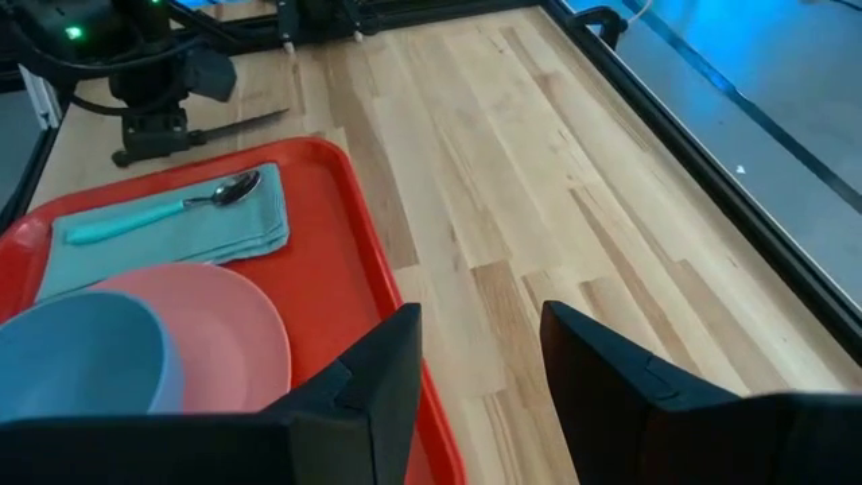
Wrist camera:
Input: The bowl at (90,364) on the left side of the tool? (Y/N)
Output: Y.
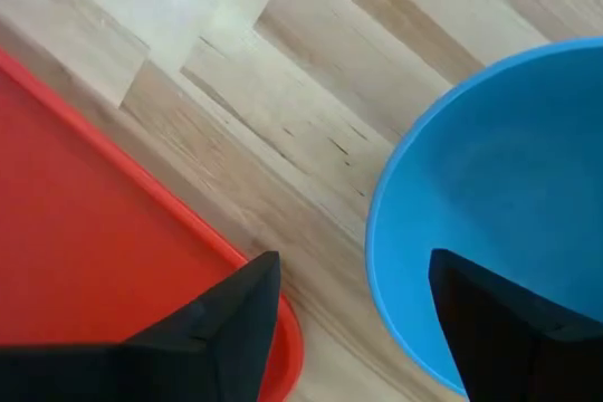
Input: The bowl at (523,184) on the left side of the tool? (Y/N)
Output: N.
